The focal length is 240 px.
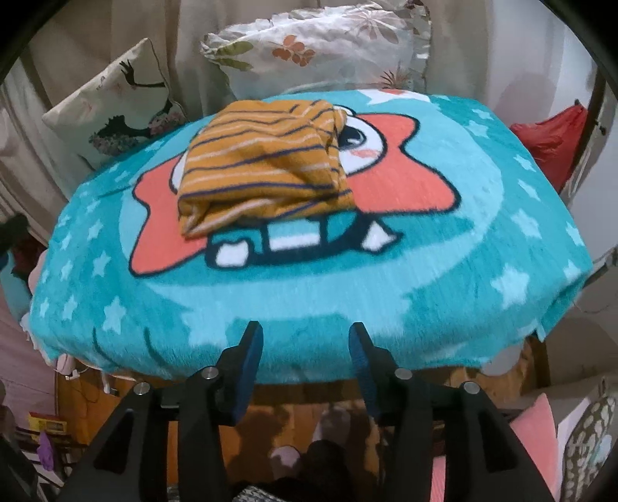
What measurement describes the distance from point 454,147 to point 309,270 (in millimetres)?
301

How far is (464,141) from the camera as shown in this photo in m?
0.29

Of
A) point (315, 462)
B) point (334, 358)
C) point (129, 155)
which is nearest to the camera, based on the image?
point (334, 358)

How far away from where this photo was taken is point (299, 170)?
0.23 m

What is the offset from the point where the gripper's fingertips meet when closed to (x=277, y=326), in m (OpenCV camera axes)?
(-0.024, 0.016, 0.070)

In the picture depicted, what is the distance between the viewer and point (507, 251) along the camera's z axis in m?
0.19

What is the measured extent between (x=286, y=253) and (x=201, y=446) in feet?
0.65

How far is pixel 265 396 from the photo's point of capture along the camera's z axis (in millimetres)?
827

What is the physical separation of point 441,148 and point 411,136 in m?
0.05

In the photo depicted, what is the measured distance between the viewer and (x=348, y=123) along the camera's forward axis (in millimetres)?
339

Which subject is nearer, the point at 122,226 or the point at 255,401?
the point at 122,226

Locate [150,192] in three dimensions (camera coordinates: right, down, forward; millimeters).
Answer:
(-264, -126, 330)

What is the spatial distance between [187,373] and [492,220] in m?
0.39

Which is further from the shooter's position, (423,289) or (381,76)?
(381,76)

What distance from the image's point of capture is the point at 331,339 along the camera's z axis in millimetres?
190

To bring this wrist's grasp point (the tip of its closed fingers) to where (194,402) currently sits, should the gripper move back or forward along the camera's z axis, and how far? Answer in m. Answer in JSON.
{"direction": "back", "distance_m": 0.069}

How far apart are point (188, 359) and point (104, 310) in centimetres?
16.2

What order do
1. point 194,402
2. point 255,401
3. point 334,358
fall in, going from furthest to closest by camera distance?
point 255,401 > point 334,358 > point 194,402

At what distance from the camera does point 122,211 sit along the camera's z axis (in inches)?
12.86

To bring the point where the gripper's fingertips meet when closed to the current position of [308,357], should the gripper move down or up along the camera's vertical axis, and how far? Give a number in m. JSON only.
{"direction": "down", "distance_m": 0.043}

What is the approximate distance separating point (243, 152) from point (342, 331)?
0.21m

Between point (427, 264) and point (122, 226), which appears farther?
point (122, 226)

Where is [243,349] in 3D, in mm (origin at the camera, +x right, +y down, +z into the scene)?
(-25, 35, 92)

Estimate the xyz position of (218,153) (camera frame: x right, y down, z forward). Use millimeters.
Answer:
(-101, -131, 243)

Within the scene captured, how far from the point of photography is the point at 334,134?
0.28 metres

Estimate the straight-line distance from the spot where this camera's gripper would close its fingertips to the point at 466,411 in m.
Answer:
0.09

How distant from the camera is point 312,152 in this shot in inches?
8.36
